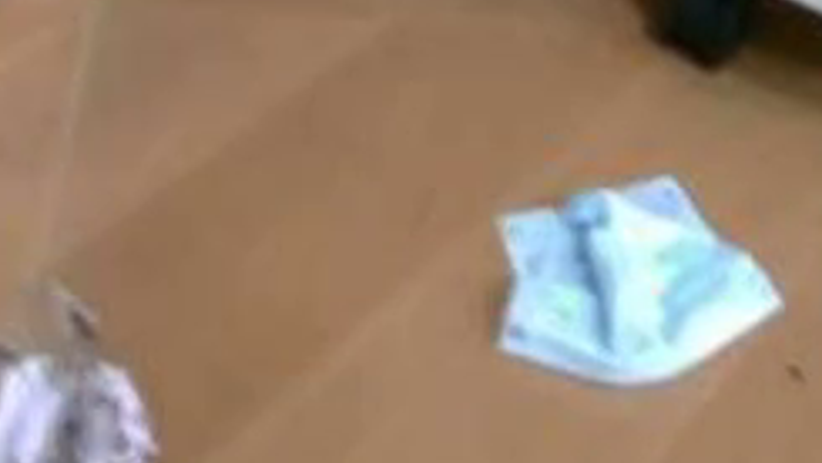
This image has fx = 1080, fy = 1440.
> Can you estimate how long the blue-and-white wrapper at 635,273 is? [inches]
5.8 in
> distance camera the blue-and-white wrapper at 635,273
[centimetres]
57.6 cm
